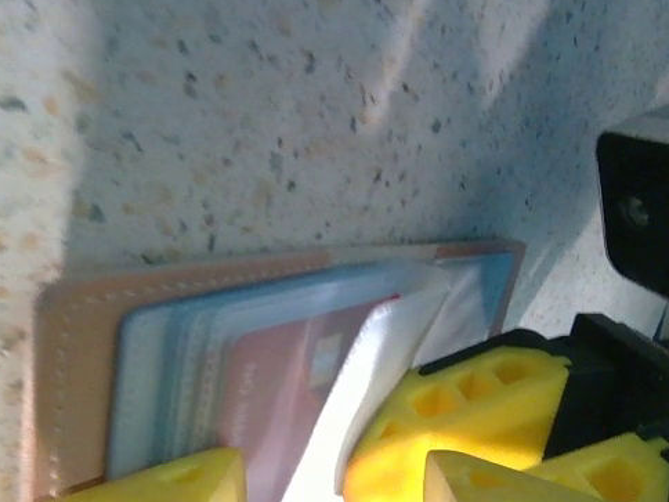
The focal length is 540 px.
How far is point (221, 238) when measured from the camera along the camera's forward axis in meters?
0.092

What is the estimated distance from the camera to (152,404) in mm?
86

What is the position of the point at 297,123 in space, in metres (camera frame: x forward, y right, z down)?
(0.097, -0.007, -0.022)

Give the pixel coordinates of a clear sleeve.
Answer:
[361,364]

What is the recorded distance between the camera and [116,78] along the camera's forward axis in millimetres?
70

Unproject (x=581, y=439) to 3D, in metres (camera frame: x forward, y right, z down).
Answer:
(0.148, 0.069, 0.053)

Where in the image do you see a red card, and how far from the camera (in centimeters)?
(278, 392), 10.6 centimeters

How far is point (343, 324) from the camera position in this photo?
11.6 cm

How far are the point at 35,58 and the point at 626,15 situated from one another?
0.209 metres

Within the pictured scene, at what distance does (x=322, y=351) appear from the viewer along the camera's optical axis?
4.43 inches

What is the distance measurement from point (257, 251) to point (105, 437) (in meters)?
0.040

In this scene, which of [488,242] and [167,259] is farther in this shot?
[488,242]

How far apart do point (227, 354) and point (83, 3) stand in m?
0.057

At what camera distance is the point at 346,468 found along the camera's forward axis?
0.134m

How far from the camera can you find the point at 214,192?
0.088 m

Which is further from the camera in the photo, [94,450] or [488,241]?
[488,241]

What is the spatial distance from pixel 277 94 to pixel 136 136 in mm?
26

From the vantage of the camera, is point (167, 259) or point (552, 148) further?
point (552, 148)

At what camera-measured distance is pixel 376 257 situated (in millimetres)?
128
